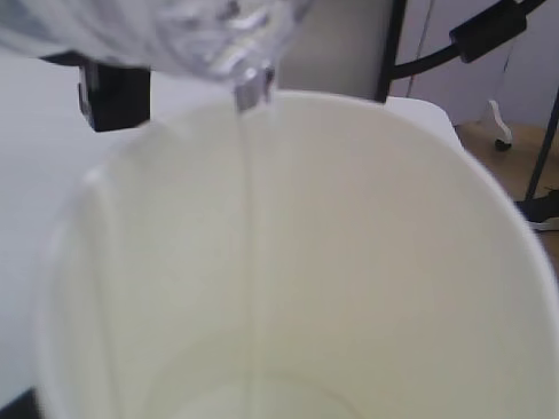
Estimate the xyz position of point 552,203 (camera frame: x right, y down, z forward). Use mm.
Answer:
(896, -21, 1889)

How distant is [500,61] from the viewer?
2252 millimetres

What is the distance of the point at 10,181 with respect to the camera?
373mm

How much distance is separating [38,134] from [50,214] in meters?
0.107

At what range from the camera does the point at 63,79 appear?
50.8 cm

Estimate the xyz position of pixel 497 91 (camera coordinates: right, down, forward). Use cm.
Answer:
(88.9, -48.4, 232.9)

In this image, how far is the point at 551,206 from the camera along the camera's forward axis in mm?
1890

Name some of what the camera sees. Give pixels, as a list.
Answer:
- cup (382,290)
- water (251,244)

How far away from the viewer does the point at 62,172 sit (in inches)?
15.24

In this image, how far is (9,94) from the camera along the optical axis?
47.3 centimetres

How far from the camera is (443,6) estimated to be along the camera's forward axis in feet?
6.296

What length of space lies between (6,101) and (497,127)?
7.258 ft

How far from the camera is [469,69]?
227.3 centimetres

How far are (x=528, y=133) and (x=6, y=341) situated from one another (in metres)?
2.483
